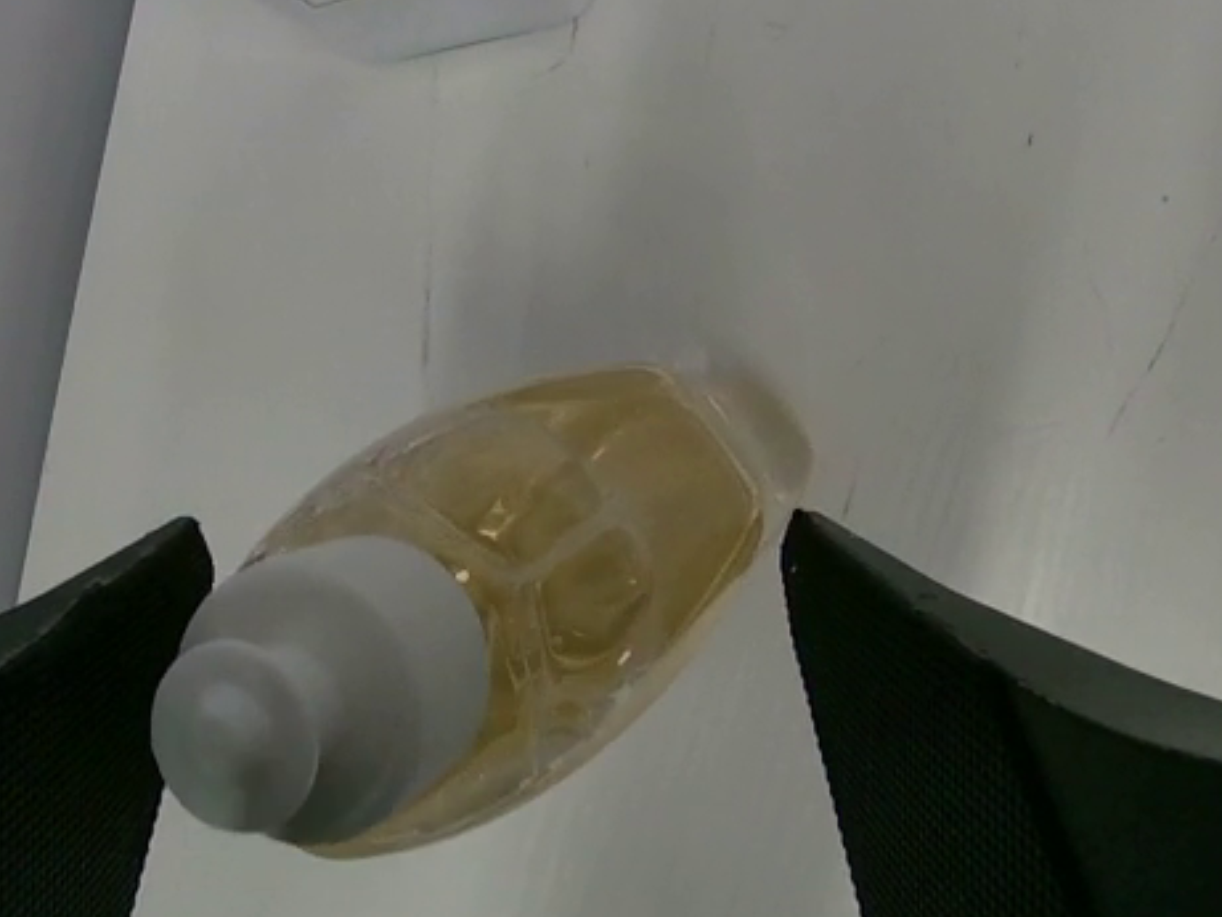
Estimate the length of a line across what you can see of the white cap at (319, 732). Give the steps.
Real size ≈ 2.6 cm
Opposite edges: (319, 544), (319, 841)
Size in pixels = 841 - 544 = 297 px
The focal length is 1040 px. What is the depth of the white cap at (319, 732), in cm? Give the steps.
Depth = focal length * real size / size in pixels = 1040 * 2.6 / 297 = 9.1 cm
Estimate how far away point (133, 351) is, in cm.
32.6
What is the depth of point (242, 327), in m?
0.31
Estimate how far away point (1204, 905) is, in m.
0.06
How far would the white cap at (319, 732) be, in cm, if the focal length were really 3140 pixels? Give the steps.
Depth = focal length * real size / size in pixels = 3140 * 2.6 / 297 = 27.5 cm
